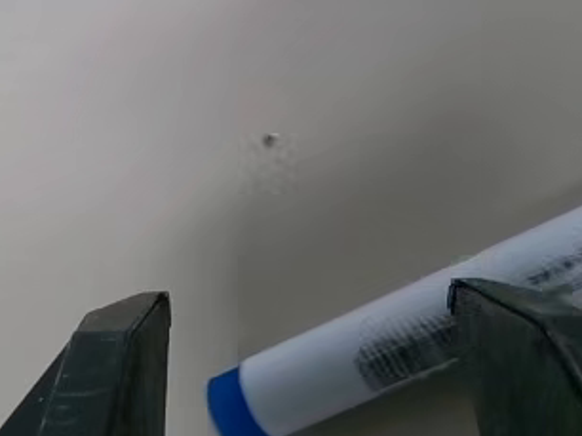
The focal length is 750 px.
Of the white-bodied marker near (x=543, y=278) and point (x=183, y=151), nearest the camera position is the white-bodied marker near (x=543, y=278).
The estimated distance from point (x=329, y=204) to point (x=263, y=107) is 1 inch.
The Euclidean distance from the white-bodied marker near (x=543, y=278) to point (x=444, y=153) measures 1 inch.
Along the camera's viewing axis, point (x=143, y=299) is 4 inches out.
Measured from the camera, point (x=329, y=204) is 5 inches away.
